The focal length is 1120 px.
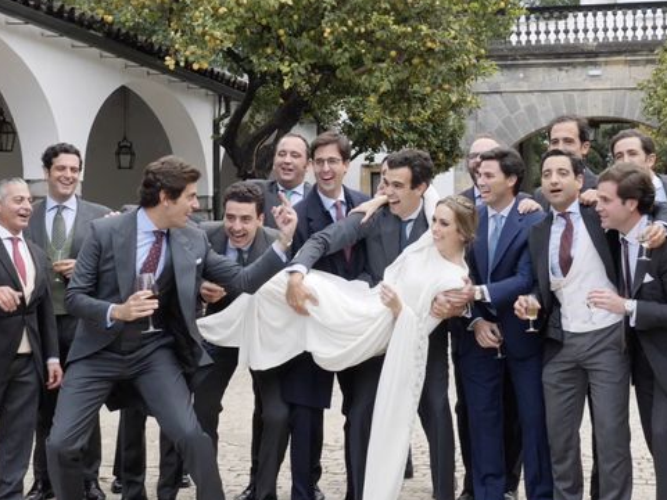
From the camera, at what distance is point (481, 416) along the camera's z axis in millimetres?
6335

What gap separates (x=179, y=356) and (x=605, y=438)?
7.59 ft

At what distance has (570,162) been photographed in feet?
20.0

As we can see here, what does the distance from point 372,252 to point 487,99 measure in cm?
2134

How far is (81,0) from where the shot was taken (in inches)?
828

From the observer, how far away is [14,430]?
6531mm

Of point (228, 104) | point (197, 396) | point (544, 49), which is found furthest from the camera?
point (544, 49)

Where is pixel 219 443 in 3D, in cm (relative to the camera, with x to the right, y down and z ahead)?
(-88, 150, 869)

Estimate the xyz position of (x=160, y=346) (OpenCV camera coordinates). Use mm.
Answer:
(-922, 517, 5983)

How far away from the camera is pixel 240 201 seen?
640cm

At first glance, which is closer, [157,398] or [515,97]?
[157,398]

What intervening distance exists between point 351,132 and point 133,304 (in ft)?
57.0

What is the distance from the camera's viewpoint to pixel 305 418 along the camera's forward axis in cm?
650

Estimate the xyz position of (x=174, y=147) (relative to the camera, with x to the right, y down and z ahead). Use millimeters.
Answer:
(-2637, -1698, 18594)

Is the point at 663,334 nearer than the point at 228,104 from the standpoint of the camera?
Yes

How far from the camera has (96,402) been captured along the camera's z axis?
586 cm

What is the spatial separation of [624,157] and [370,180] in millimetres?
22724

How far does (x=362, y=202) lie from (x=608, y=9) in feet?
70.9

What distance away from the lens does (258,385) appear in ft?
21.8

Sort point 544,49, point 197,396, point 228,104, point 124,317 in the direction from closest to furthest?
point 124,317 → point 197,396 → point 228,104 → point 544,49

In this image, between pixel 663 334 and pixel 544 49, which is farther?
pixel 544 49

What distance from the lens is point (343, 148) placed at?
6802mm

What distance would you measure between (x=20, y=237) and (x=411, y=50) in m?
9.13
